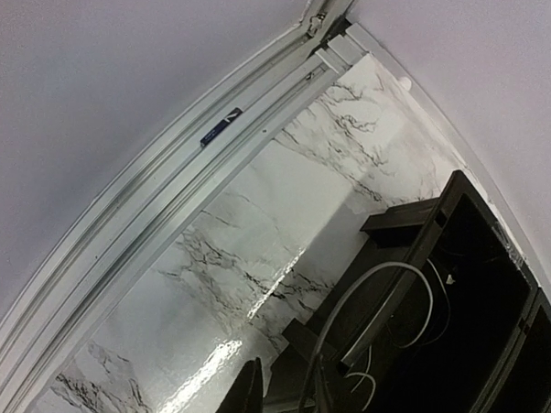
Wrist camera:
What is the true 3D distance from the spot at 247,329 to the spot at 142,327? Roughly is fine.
69 mm
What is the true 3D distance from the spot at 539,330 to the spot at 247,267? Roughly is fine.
253 mm
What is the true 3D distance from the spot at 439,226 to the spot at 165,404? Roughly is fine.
203 mm
